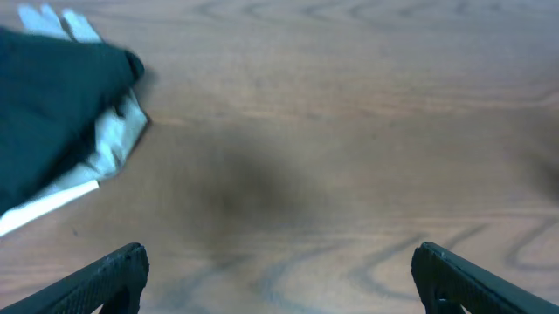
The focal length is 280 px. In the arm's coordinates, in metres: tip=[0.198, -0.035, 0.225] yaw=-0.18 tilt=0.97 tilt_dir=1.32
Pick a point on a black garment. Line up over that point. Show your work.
Black garment: at (66, 78)
Going straight down, the gripper lands at: (255, 296)
Error right in the picture ≈ -0.203 m
Error up in the picture ≈ 0.186 m
Picture right, in the arm's axes = (cos(yaw), sin(yaw)) = (cos(-0.18), sin(-0.18)) = (0.984, -0.179)
Picture up, in the arm's axes = (-sin(yaw), cos(yaw)) = (0.179, 0.984)
Move = error right × picture right + error up × picture up = -0.203 × (0.984, -0.179) + 0.186 × (0.179, 0.984) = (-0.166, 0.219) m
Goal = tip + move = (0.198, -0.035) + (-0.166, 0.219) = (0.032, 0.184) m
Length of the move = √((-0.166)² + 0.219²) = 0.275 m
Already lined up (within 0.02 m)? 0.275 ≥ 0.02, so no
